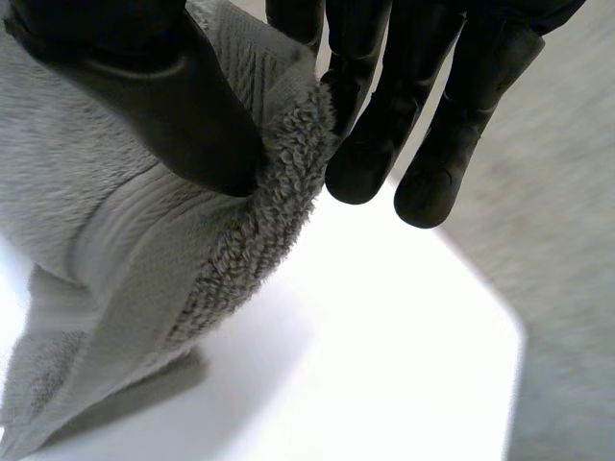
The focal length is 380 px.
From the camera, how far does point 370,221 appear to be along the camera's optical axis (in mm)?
614

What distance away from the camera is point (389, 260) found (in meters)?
0.574

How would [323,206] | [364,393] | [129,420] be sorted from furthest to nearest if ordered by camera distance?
[323,206] → [364,393] → [129,420]

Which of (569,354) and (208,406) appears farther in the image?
(569,354)

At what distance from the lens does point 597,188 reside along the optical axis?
576 mm

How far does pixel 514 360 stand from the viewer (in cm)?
61.1

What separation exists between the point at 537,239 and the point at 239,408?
57.7 centimetres

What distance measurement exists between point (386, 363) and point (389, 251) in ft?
0.640

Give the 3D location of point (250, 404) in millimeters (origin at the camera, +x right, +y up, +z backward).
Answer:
(-46, -152, -322)

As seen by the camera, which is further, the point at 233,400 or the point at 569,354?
the point at 569,354

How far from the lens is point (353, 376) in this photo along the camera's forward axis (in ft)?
1.316

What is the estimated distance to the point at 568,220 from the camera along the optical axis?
61.1 cm

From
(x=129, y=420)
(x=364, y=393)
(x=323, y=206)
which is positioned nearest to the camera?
(x=129, y=420)

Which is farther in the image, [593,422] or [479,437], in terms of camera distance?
[593,422]

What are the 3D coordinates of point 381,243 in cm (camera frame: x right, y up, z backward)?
(12.1, -2.5, -59.1)

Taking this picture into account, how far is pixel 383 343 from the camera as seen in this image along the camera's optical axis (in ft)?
1.504

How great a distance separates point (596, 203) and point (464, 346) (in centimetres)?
30.6

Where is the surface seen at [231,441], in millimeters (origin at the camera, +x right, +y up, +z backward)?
(-58, -169, -297)

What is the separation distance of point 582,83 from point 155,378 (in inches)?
26.12

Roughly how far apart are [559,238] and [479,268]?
0.466ft

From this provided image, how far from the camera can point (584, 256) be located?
2.017 ft

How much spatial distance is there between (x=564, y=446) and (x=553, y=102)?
2.165 ft

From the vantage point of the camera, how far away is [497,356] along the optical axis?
0.587 meters
